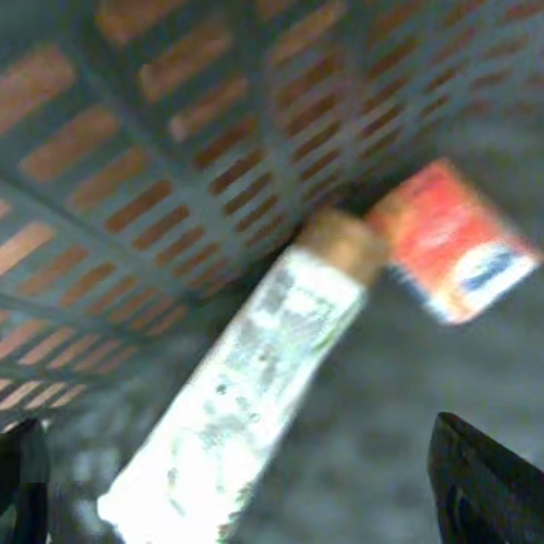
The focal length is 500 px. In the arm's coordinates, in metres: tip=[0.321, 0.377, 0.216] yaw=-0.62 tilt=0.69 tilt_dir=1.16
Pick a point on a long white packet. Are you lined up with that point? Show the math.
Long white packet: pixel (242, 383)
Where the gripper would land, going straight down: (294, 404)
Offset right in the picture ≈ -0.026 m
Offset up in the picture ≈ 0.009 m
Picture right, in the arm's axes = (cos(yaw), sin(yaw)) = (cos(-0.62), sin(-0.62)) = (0.814, -0.581)
Picture up, in the arm's axes = (-sin(yaw), cos(yaw)) = (0.581, 0.814)
Move = offset right × picture right + offset up × picture up = -0.026 × (0.814, -0.581) + 0.009 × (0.581, 0.814) = (-0.016, 0.022) m
New position = tip + move = (0.321, 0.377) + (-0.016, 0.022) = (0.305, 0.399) m
Length of the move = √((-0.016)² + 0.022²) = 0.027 m
Lined up (within 0.02 m)? 0.027 ≥ 0.02, so no
